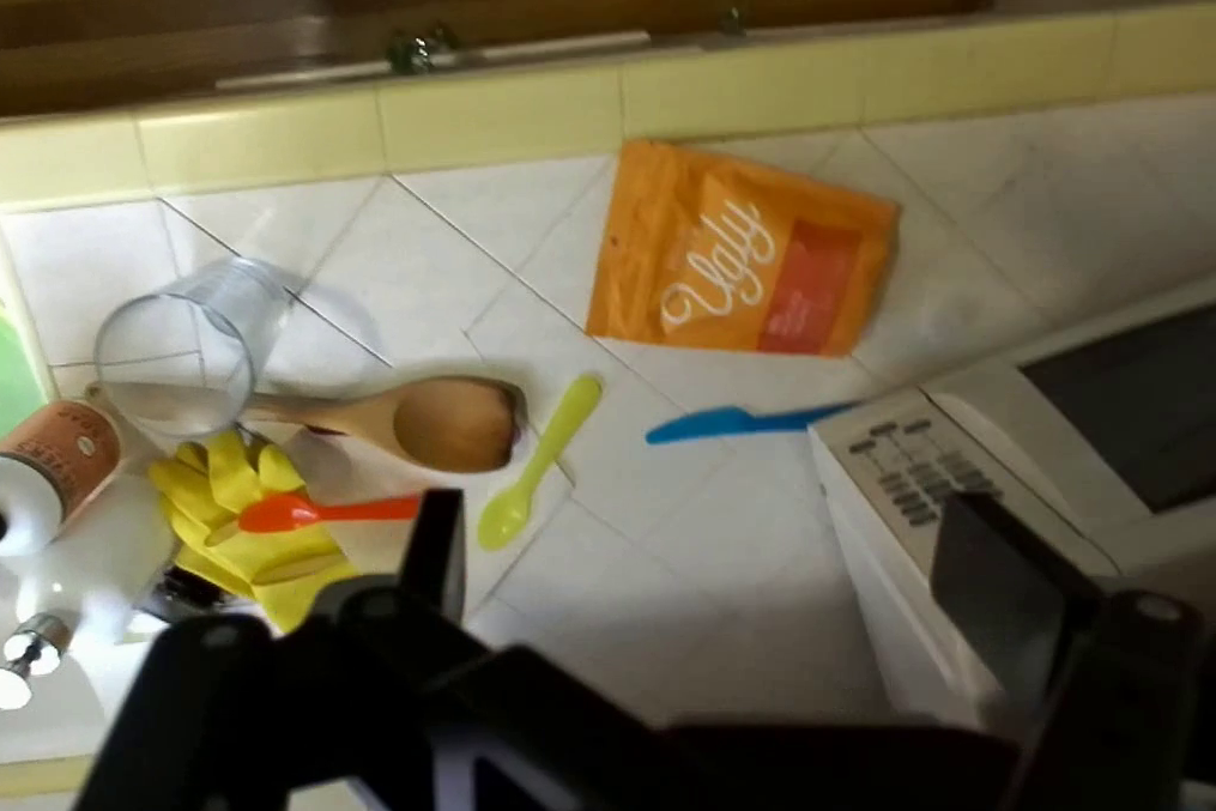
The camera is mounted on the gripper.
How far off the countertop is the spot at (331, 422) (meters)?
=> 0.020 metres.
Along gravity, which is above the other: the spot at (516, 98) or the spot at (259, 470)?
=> The spot at (259, 470).
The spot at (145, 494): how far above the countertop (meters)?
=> 0.034 metres.
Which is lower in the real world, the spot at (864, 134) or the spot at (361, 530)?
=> The spot at (864, 134).
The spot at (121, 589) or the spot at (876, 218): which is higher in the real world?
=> The spot at (121, 589).
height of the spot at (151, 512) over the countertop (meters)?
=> 0.045 metres.
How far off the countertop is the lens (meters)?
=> 0.590 metres.
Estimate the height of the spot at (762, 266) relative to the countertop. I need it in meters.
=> 0.033 metres.
